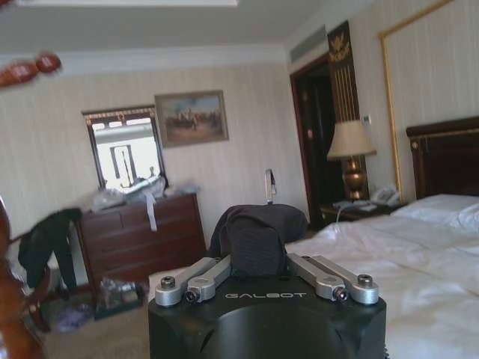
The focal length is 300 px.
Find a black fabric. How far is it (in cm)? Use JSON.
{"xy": [47, 238], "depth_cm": 235.9}
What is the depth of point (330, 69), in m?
3.095
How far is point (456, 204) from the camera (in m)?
1.830
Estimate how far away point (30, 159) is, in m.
2.996
